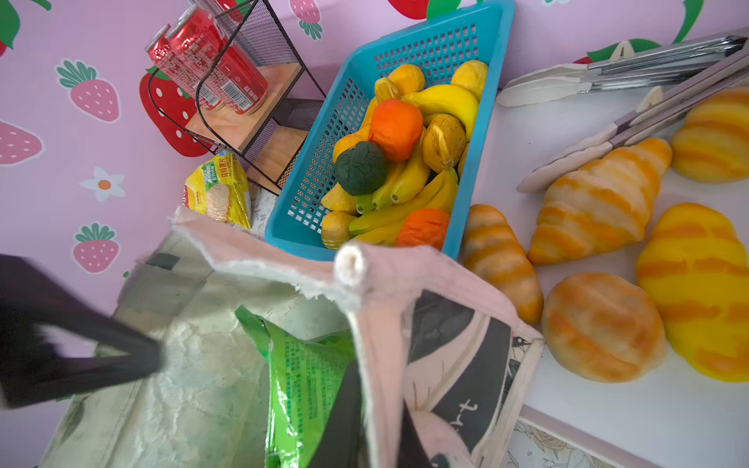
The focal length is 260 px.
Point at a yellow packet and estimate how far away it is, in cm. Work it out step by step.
Location: (227, 207)
Opposite edges: (190, 175), (248, 193)
Size in pixels = sqrt((248 - 190)^2 + (193 - 175)^2) = 61 px
Real size ≈ 13.1 cm
Depth = focal length * real size / size in pixels = 260 * 13.1 / 61 = 55.8 cm
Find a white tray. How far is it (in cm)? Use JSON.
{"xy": [672, 420], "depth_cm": 19.0}
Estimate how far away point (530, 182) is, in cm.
28.6
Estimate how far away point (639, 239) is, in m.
0.222
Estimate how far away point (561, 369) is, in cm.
23.0
